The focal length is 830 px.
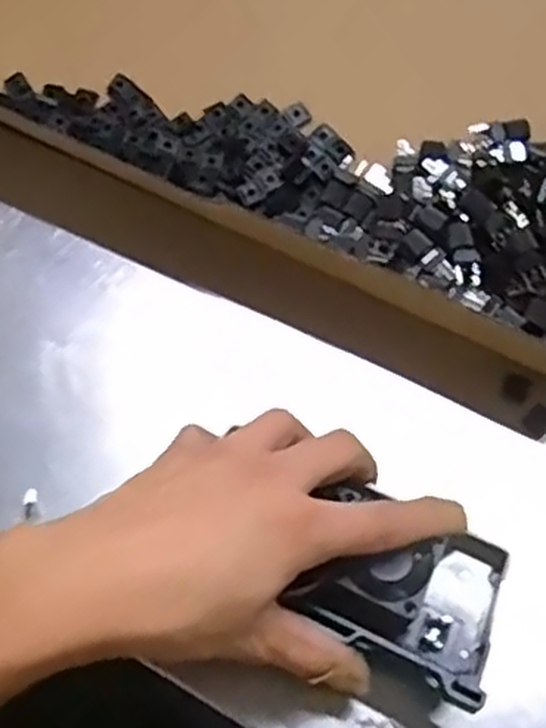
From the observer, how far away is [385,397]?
0.425 metres

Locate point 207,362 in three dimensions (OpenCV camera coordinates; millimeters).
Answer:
(-34, -1, 443)

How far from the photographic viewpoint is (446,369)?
443 millimetres

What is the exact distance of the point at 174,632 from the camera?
0.947 feet

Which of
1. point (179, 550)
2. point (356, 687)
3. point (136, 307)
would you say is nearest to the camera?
point (179, 550)

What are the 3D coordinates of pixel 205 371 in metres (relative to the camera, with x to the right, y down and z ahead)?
(-0.035, 0.004, 0.441)

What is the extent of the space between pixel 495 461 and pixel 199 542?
18.2 cm

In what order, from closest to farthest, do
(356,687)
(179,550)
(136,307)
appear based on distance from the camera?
1. (179,550)
2. (356,687)
3. (136,307)

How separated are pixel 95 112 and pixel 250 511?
281 millimetres

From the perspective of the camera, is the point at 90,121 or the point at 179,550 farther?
the point at 90,121

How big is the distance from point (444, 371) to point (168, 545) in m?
0.205

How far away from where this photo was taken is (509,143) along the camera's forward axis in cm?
45.3

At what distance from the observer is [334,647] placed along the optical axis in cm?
33.5

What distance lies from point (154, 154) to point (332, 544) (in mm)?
260

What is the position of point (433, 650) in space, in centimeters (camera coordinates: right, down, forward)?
(6.7, 11.8, 34.5)

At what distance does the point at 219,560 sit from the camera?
0.978 ft

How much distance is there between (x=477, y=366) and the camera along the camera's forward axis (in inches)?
17.00

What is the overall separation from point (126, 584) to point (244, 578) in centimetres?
4.2

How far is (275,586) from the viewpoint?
12.10 inches

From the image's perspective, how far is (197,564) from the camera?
0.294 metres
